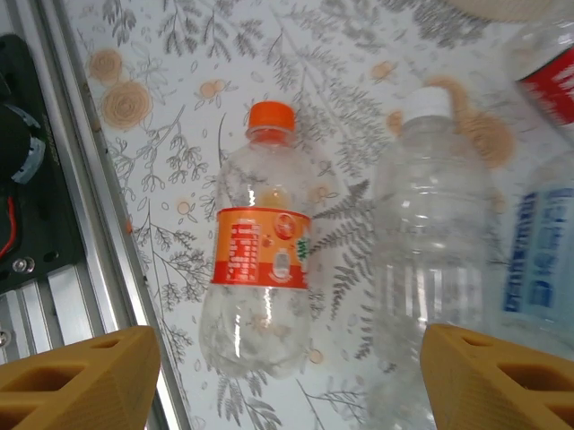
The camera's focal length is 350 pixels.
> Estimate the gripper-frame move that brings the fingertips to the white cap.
84 mm right, 40 mm up, 152 mm forward
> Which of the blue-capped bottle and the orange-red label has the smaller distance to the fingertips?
the orange-red label
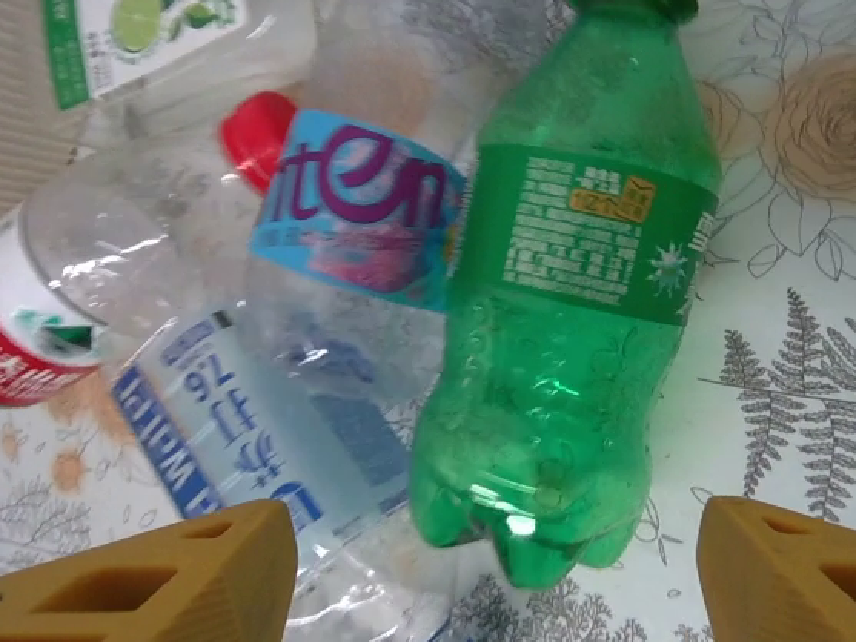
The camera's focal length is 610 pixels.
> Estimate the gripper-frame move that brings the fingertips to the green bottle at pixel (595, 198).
20 mm right, 37 mm up, 53 mm forward
